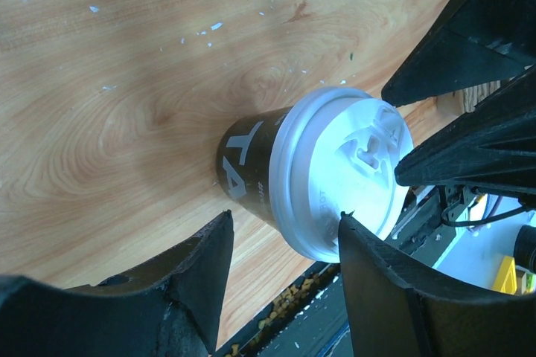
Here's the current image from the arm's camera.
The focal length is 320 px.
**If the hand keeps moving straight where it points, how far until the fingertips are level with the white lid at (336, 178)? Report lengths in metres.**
0.013

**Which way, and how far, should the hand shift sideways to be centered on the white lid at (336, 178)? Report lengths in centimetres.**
right 2.3

